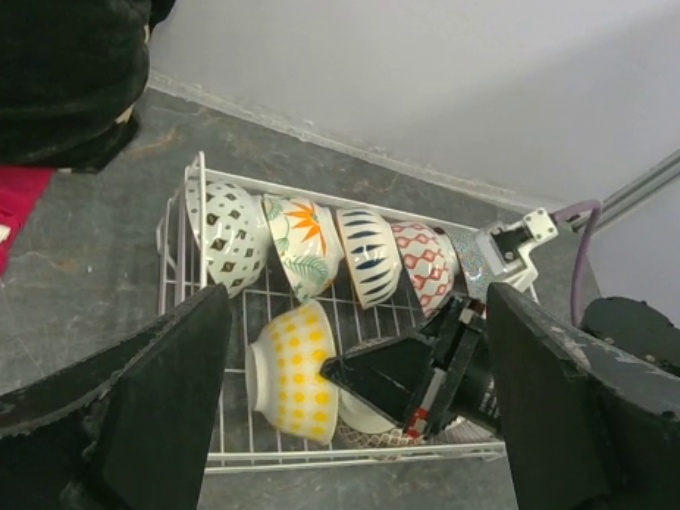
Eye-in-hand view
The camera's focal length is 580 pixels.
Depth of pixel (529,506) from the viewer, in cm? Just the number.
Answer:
11.2
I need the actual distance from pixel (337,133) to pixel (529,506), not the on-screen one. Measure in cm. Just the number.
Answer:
73.5
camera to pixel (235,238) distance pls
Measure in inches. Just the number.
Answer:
19.6
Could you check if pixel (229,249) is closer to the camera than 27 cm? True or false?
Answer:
false
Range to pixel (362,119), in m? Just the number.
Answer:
0.791
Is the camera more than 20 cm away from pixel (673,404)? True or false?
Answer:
false
